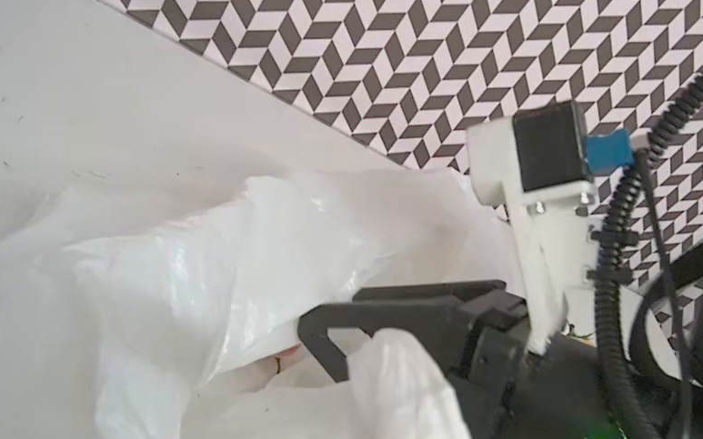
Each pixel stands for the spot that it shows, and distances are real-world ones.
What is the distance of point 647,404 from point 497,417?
5.5 cm

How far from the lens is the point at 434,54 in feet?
2.114

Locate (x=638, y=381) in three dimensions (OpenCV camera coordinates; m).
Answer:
(0.111, 0.059, 0.231)

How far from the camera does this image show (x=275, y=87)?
63.8 cm

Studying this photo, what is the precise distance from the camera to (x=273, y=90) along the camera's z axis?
0.639 meters

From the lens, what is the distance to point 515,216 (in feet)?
0.826

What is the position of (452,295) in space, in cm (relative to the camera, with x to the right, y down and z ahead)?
(4.7, 3.3, 27.4)

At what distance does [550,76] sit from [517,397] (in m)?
0.514

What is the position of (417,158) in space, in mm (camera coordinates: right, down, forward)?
(82, -63, 718)

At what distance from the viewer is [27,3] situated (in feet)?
1.564

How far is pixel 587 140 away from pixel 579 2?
443 millimetres

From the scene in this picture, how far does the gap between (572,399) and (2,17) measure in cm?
44.7

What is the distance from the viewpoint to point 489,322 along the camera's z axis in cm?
24.5

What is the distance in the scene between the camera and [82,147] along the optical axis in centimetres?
41.9

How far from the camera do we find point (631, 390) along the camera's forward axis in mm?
224

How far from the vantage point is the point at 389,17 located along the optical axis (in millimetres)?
614
